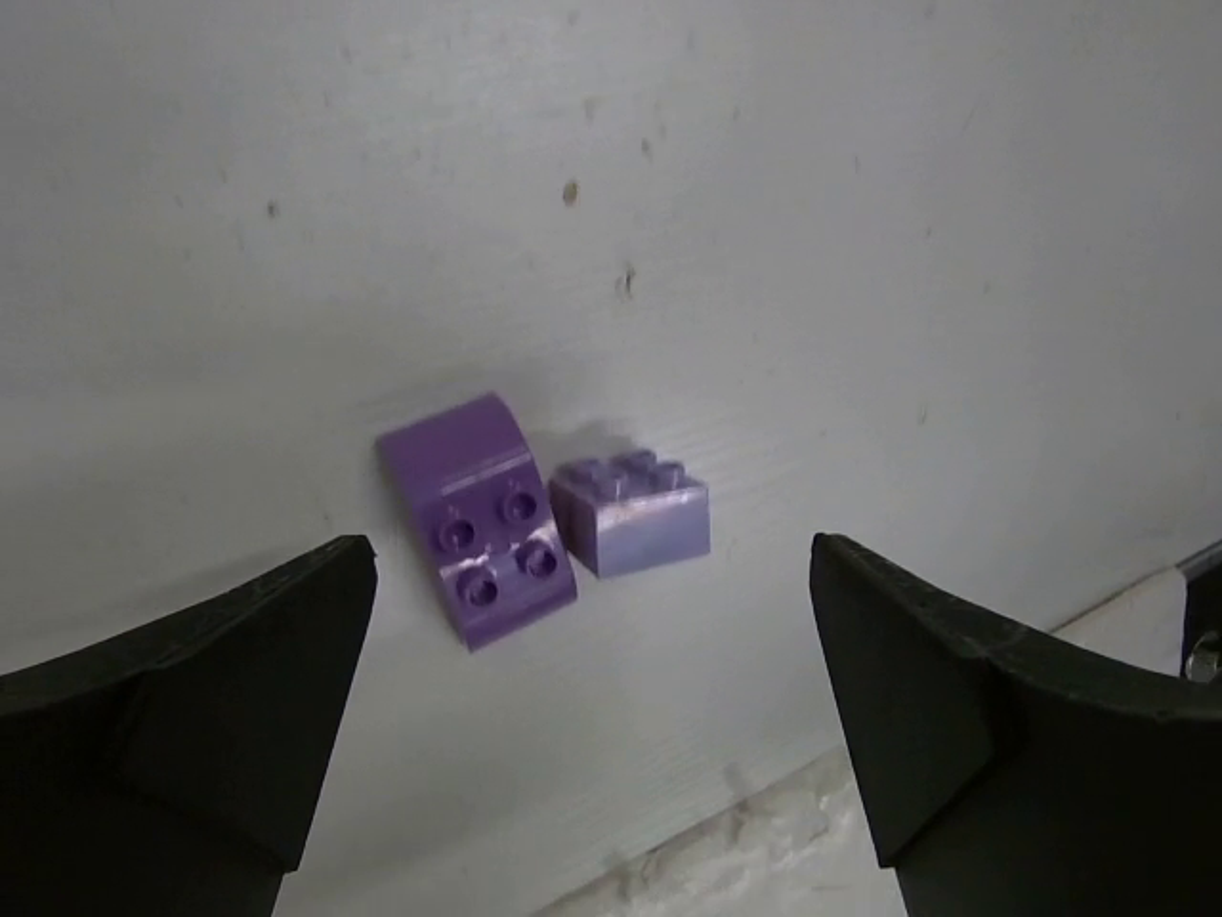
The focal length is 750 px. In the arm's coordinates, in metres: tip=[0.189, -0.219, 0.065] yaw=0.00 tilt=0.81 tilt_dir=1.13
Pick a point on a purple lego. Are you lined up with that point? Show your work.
Purple lego: at (461, 467)
Where the gripper would land if lowered vertically: (533, 513)
Gap right in the picture ≈ -0.016 m
Gap up in the picture ≈ 0.012 m
Picture right, in the arm's axes = (cos(yaw), sin(yaw)) = (cos(0.00), sin(0.00)) = (1.000, 0.000)
Picture up, in the arm's axes = (-sin(yaw), cos(yaw)) = (0.000, 1.000)
Move = gap right * picture right + gap up * picture up = -0.016 * (1.000, 0.000) + 0.012 * (0.000, 1.000) = (-0.016, 0.012) m
Goal = tip + move = (0.189, -0.219) + (-0.016, 0.012) = (0.173, -0.207) m
Distance to move = sqrt((-0.016)^2 + 0.012^2) = 0.02000 m
Lined up (within 0.02 m)? 0.02000 >= 0.02, so no
